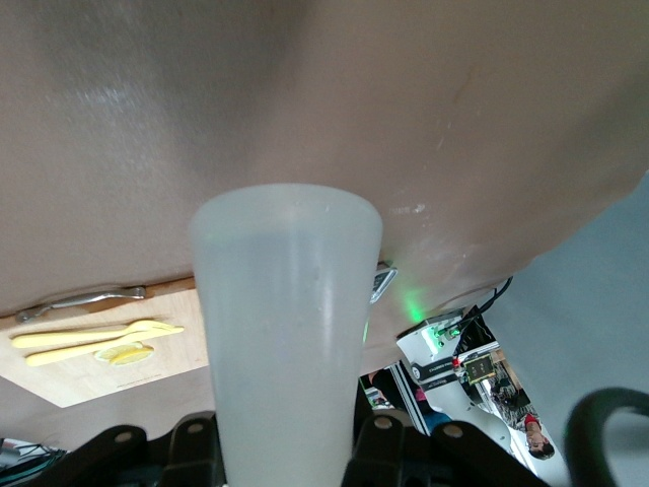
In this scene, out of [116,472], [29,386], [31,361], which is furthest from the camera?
[29,386]

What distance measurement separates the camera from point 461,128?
39.0cm

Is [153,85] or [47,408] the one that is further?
[47,408]

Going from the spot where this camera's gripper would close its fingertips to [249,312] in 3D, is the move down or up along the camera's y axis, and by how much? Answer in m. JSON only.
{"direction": "up", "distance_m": 0.039}

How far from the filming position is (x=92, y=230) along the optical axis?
1.072 ft

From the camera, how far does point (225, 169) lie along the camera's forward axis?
0.322 metres

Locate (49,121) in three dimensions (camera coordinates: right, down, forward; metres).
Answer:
(-0.165, -0.074, 0.231)

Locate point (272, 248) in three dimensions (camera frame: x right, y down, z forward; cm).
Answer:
(-1.6, 0.1, 11.8)

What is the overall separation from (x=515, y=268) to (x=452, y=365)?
13.90 inches

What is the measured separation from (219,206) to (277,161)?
21.8 cm

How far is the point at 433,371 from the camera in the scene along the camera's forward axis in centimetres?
116.6

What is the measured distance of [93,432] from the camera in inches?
36.40

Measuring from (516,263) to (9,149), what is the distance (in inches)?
39.53

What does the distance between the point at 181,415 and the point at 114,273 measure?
2.862ft

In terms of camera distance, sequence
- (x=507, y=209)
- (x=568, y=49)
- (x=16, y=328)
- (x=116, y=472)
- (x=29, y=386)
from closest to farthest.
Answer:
(x=116, y=472)
(x=568, y=49)
(x=16, y=328)
(x=29, y=386)
(x=507, y=209)

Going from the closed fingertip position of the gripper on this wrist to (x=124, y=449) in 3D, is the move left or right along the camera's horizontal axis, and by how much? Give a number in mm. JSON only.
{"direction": "left", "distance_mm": 44}

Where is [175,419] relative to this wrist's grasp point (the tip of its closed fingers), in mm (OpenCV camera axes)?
(-429, 449, 972)

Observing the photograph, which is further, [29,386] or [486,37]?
[29,386]

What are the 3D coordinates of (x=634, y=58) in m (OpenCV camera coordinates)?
(0.309, -0.187, 0.391)

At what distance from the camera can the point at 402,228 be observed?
550 millimetres

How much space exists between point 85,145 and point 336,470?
0.249 m

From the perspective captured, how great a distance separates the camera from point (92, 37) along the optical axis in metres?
0.201

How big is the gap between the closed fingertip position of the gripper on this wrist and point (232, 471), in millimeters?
50

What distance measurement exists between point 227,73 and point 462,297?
100.5 centimetres

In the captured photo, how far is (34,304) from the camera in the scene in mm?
390

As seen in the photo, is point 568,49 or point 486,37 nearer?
point 486,37

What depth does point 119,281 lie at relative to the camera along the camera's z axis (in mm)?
408
